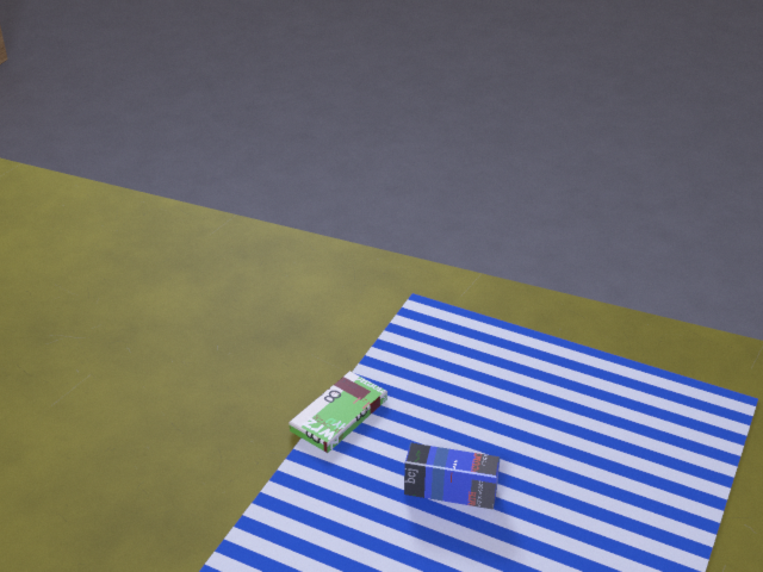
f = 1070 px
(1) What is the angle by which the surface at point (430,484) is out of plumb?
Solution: 0°
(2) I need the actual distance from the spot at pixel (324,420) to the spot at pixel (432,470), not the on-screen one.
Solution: 9 cm
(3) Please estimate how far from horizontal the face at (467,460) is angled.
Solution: 0°
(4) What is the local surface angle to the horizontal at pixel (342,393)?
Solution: 0°
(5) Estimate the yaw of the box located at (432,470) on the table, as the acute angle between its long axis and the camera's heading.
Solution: 78°
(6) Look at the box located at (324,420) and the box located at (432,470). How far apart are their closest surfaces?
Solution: 5 cm
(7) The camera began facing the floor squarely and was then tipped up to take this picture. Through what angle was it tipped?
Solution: 52°
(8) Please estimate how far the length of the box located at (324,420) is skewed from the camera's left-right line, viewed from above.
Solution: 52°
